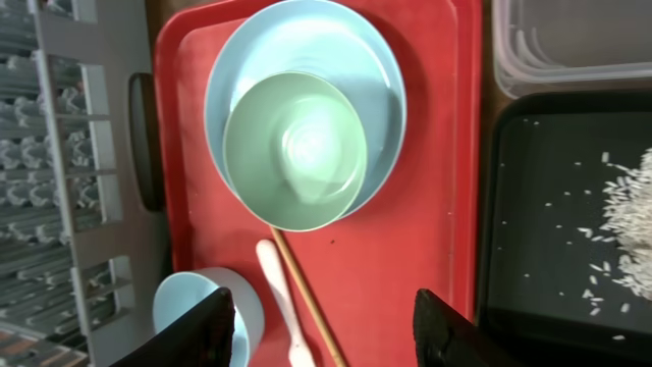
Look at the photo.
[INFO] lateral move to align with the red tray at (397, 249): Right 6.2cm.
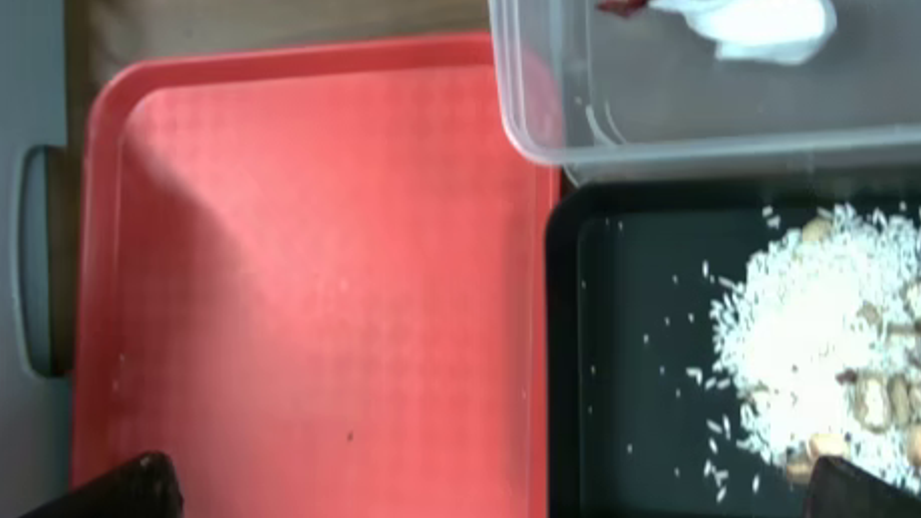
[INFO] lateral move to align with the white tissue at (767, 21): Right 11.7cm.
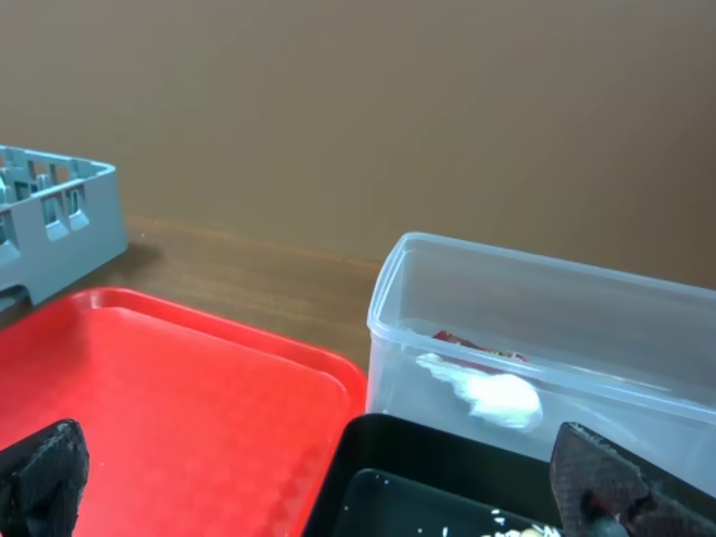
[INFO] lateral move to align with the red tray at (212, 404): Left 8.2cm.
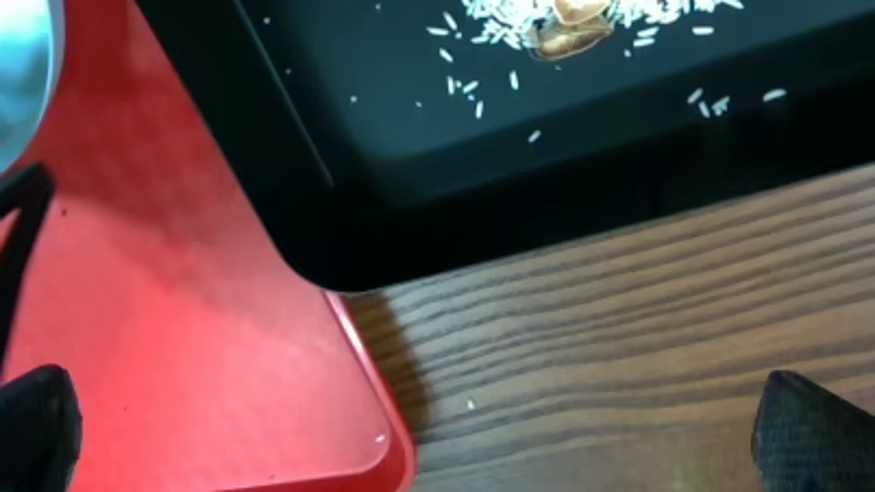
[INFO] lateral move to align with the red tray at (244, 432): Left 8.7cm.
